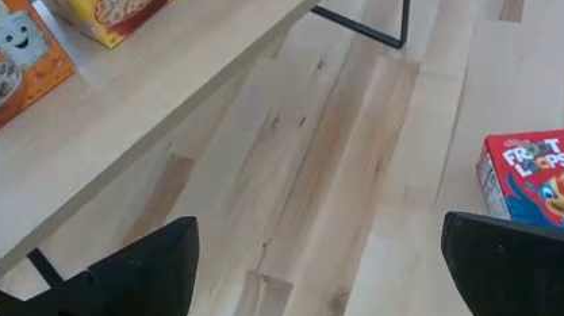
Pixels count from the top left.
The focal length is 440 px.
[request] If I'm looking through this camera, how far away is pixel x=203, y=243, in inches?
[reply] 14.9 in.
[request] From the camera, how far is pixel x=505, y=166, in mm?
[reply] 331 mm.
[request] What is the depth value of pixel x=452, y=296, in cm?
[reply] 32.3 cm.
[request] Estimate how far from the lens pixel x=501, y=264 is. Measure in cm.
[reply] 8.2 cm.
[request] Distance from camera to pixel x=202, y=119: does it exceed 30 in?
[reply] No.
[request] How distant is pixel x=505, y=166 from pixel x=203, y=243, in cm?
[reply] 25.0 cm.
